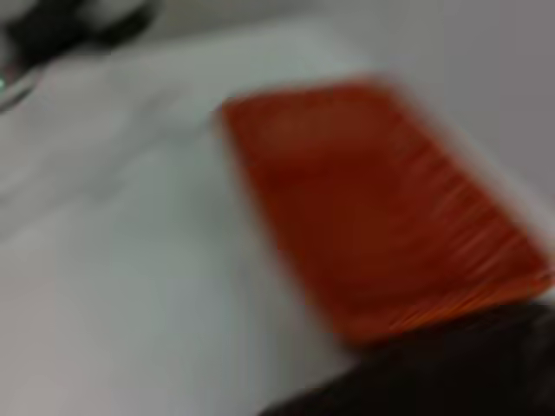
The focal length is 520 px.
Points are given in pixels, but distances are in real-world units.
### Distance between the point at x=25, y=211 and the point at x=120, y=334 please
~7.1 inches

### Would you say the point at x=319, y=55 sits under 20 inches away from the camera?
no

### What's the distance from my viewpoint to the point at x=120, y=334?
~17.2 inches

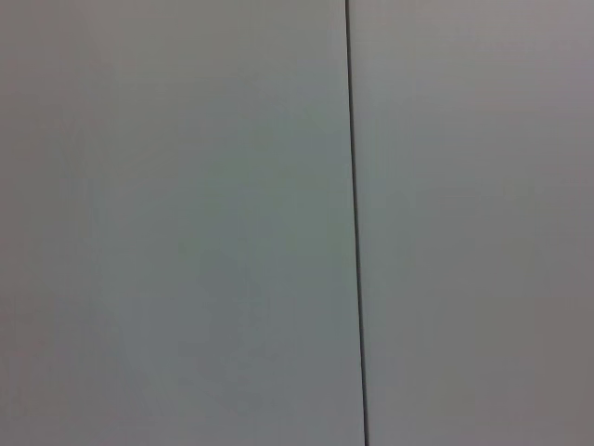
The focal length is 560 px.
### Distance between the point at x=554, y=244 and the point at x=550, y=155 please
~3.1 inches

### Would you say the point at x=352, y=197 sits under 10 inches away from the camera?
no

### What's the distance from my viewpoint to the point at x=515, y=360?
~18.6 inches

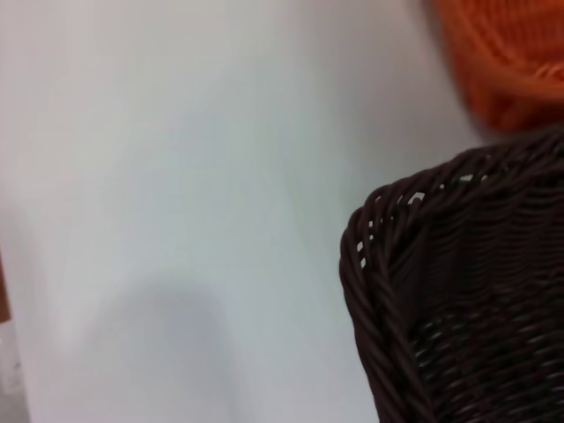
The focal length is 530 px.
### Distance between the point at x=184, y=26 and the point at x=260, y=138 please
~3.6 inches

### Would you say the point at x=260, y=138 sits under 20 inches away from the camera?
yes

### What's the distance from my viewpoint to the point at x=53, y=62?
~13.5 inches

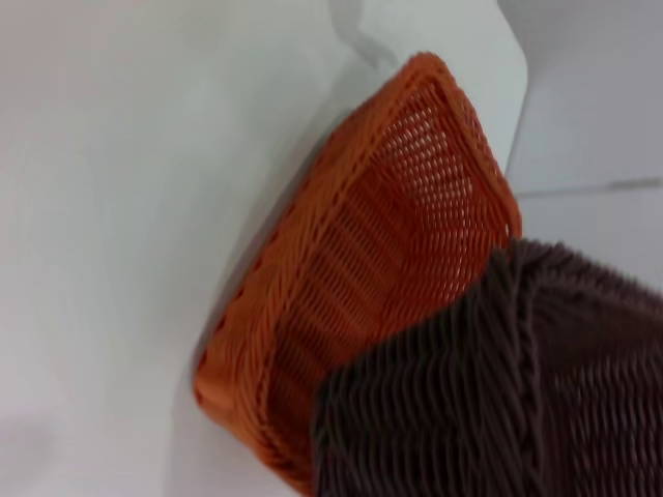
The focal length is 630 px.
### Distance between the point at x=474, y=18 and the point at x=179, y=52 please
~15.8 inches

### Would you say the point at x=61, y=146 sits under 30 inches away from the camera?
yes

### What's the distance from my viewpoint to the point at x=179, y=52?
~14.8 inches

